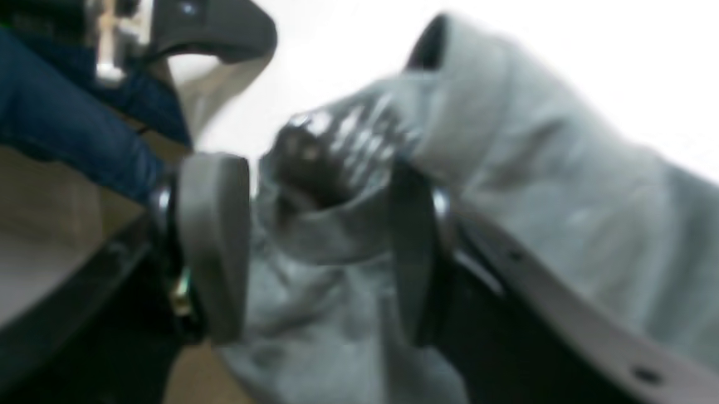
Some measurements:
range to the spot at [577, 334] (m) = 0.063
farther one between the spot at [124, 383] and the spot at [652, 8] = spot at [652, 8]
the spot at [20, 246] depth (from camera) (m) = 1.400
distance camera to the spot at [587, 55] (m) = 0.192
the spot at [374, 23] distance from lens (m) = 0.253
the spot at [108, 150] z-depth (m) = 0.836
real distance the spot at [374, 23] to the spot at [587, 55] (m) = 0.110
